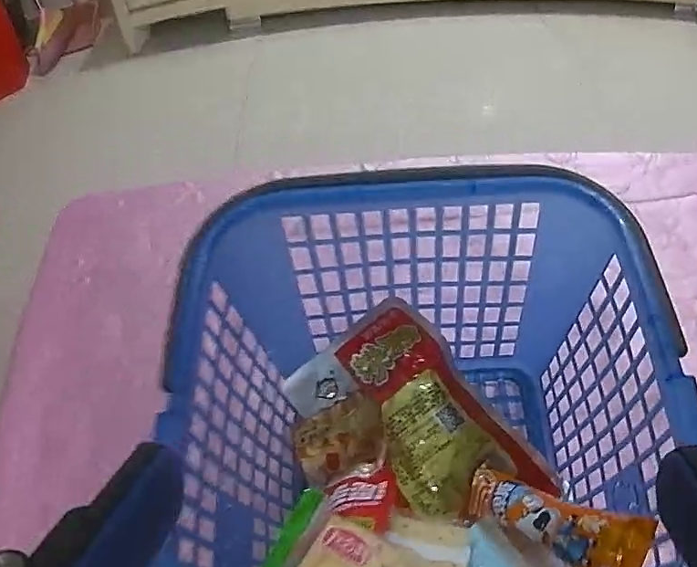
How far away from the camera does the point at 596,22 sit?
4.156ft

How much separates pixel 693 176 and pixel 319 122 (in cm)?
85.2

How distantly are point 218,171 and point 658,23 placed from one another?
122.9cm

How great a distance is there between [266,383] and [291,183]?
97mm

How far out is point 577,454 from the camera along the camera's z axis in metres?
0.229

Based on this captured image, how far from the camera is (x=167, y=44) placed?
1.400m

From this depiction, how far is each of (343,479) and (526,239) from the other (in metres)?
0.134

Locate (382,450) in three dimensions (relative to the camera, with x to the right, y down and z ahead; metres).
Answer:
(0.014, 0.075, 0.244)

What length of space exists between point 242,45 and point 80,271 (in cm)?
112.9

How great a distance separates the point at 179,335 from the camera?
0.190 metres

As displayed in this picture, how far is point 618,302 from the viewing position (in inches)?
7.60

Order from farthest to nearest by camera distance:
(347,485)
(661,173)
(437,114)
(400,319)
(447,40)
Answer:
(447,40), (437,114), (661,173), (400,319), (347,485)

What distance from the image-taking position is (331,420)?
0.272m

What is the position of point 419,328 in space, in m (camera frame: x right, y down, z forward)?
(0.034, 0.021, 0.266)

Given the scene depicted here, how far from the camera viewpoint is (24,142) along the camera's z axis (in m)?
1.245

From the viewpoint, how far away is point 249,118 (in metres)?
1.151

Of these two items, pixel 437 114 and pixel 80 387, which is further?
pixel 437 114

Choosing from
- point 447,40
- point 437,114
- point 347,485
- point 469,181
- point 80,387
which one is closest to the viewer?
point 469,181

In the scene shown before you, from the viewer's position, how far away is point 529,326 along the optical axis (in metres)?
0.263

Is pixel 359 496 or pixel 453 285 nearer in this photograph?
pixel 359 496

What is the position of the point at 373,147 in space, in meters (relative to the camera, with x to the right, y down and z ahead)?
(0.045, -0.260, 1.053)

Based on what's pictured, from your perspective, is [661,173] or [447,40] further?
[447,40]

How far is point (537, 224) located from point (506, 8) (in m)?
1.352
